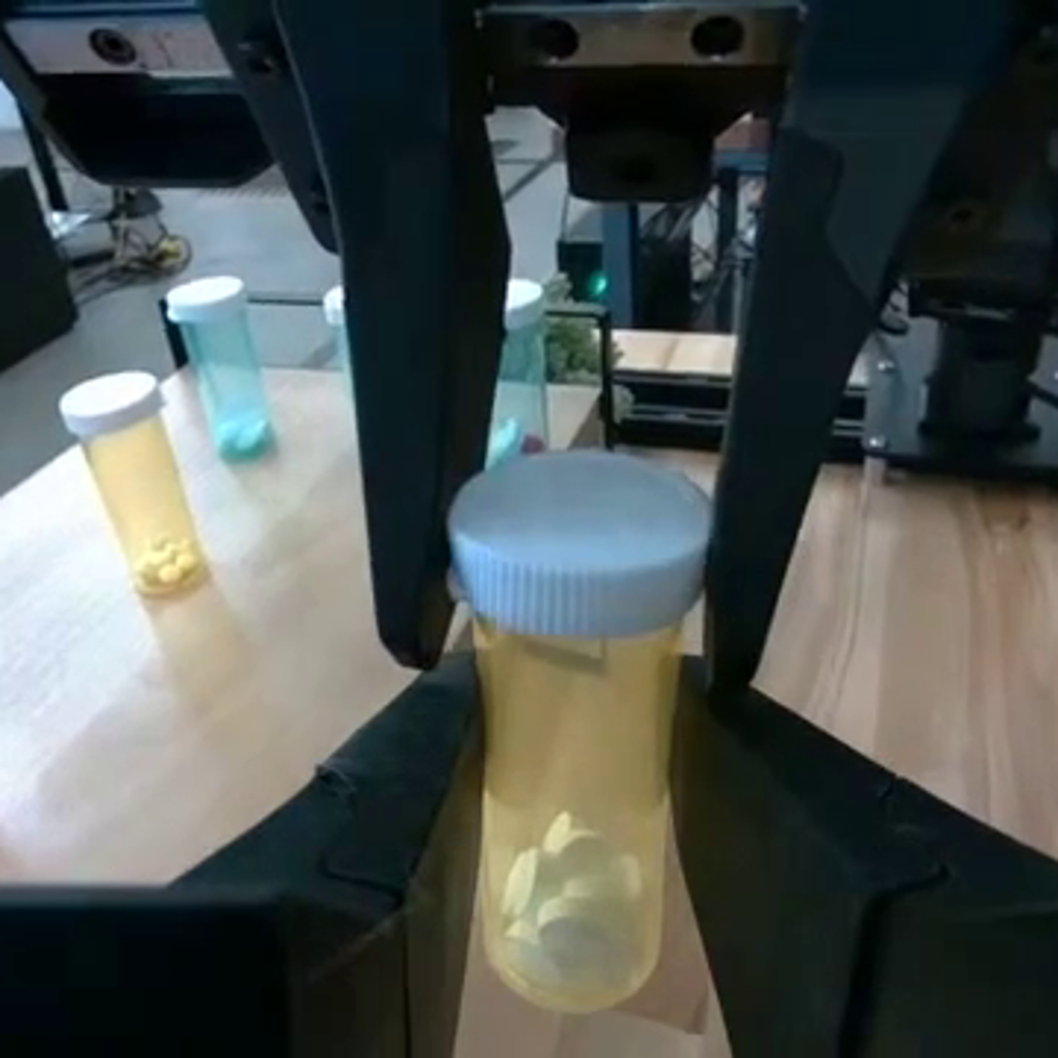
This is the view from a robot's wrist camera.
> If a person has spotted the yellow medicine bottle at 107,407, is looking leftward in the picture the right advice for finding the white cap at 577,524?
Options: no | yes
no
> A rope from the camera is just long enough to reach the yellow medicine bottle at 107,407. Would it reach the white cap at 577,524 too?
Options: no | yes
yes
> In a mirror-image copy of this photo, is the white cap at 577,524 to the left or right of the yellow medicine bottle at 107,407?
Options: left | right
left
